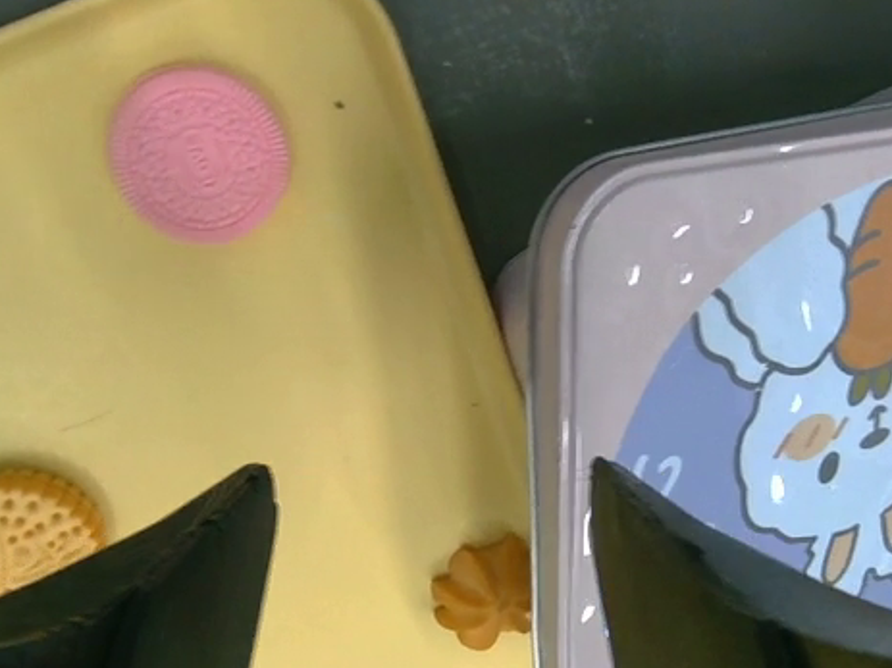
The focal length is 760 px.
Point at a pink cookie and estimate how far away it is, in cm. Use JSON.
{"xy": [197, 143], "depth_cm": 18.8}
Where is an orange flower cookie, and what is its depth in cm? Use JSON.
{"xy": [480, 595], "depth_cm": 26.1}
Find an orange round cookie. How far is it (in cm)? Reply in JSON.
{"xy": [10, 528], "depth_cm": 20.9}
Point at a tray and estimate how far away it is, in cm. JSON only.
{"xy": [326, 349], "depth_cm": 22.1}
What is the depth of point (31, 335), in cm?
20.1
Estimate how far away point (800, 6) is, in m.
0.217
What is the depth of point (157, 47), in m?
0.181
